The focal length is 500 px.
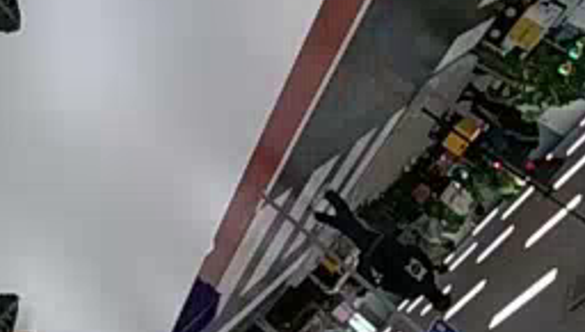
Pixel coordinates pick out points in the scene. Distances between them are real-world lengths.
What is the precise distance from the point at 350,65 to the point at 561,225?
5.431 metres

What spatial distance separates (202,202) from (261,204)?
375.7 centimetres

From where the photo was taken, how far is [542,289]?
641.2cm

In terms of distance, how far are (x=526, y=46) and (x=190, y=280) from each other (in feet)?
27.273

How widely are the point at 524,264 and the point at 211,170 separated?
810.2cm

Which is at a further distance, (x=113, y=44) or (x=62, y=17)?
(x=113, y=44)

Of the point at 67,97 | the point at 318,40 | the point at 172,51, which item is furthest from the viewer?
the point at 318,40

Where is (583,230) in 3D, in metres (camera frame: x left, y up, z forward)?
(-3.587, -0.797, 6.737)

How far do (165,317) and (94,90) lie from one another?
0.613m

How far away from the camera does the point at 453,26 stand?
5741mm

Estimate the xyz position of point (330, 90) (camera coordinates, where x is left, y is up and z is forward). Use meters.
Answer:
(-0.262, 0.558, 3.731)

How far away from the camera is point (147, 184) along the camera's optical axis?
465mm

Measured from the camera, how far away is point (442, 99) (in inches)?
309.25

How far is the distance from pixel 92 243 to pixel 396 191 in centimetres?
914.5

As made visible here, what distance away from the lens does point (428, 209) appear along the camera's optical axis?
9237 millimetres

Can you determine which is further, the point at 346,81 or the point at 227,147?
the point at 346,81

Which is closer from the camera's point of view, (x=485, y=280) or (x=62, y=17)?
(x=62, y=17)

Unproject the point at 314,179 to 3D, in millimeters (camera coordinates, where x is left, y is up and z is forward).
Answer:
(-201, -139, 5167)

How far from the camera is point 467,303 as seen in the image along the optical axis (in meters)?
8.729

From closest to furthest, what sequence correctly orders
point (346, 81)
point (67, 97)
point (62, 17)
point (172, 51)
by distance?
point (62, 17) < point (67, 97) < point (172, 51) < point (346, 81)

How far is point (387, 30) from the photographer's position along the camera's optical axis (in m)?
3.913

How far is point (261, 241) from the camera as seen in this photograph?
5.307 meters

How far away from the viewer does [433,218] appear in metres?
9.129
